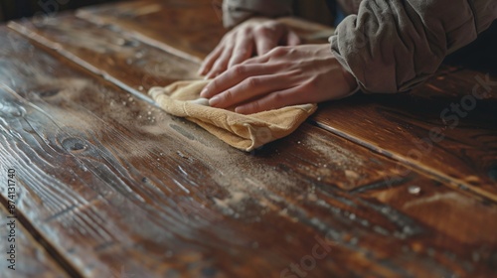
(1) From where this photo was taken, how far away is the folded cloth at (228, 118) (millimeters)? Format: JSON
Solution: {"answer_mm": 855}
